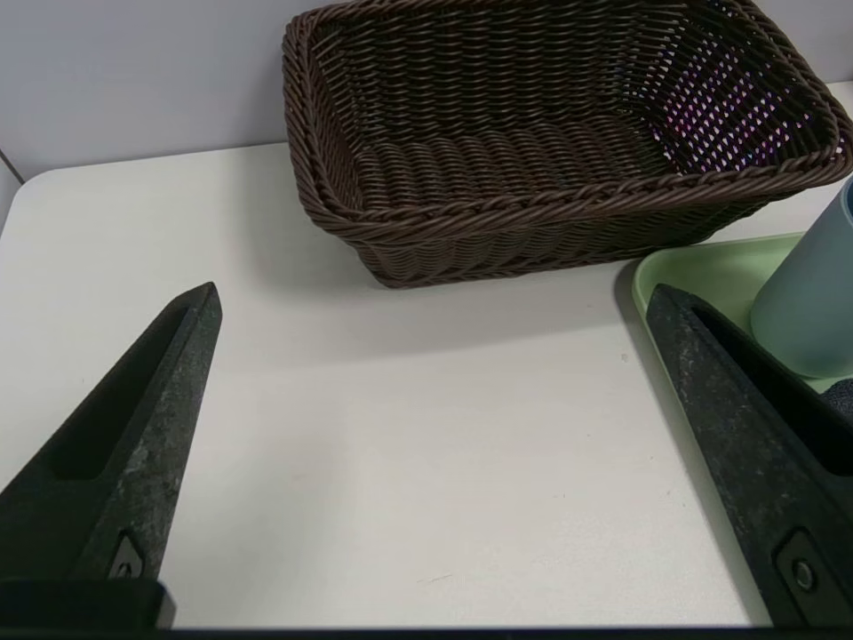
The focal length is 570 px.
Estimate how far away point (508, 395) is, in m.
0.329
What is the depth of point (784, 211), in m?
0.393
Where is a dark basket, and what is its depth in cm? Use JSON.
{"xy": [566, 134], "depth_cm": 43.8}
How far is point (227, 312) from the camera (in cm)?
37.0
